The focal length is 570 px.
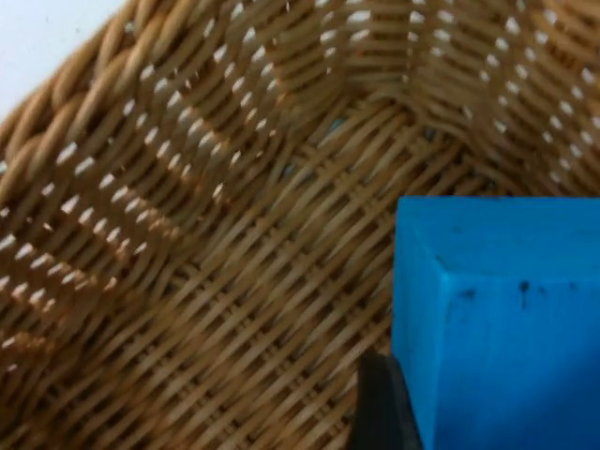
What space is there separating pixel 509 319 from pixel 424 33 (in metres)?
0.09

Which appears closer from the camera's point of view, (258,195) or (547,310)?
(547,310)

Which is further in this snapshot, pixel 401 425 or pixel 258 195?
pixel 258 195

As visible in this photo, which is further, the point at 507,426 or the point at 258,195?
the point at 258,195

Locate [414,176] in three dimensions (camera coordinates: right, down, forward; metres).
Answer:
(0.034, -0.019, 0.166)

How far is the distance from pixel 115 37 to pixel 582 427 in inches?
4.50

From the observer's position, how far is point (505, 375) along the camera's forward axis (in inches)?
3.71

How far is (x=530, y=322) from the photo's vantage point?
93 mm

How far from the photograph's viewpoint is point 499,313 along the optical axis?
0.09 metres

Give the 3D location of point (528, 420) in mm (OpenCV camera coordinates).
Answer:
(38, 30, 96)

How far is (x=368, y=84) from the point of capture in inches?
6.53

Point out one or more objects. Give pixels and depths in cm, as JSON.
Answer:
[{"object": "blue cube", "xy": [497, 320], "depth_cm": 9.3}]

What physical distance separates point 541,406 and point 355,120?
99 millimetres

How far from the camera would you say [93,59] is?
0.12 metres

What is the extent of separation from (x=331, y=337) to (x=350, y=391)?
0.61 inches

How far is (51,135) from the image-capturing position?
0.398 ft

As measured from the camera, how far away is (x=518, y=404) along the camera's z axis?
0.313ft

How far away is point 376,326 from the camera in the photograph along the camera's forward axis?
0.530 feet
